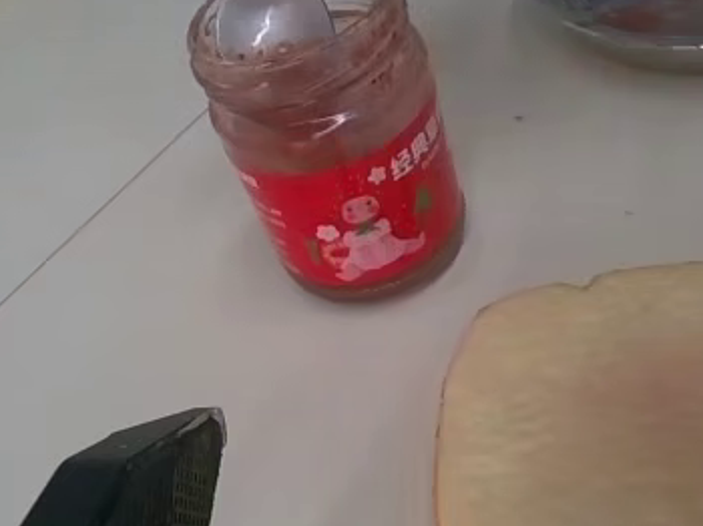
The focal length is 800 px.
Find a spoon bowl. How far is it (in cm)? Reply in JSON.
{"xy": [274, 1], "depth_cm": 19.7}
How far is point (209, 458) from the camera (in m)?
0.098
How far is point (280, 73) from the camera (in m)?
0.181
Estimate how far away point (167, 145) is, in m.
0.308
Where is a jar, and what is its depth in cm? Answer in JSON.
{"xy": [332, 127], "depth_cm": 18.9}
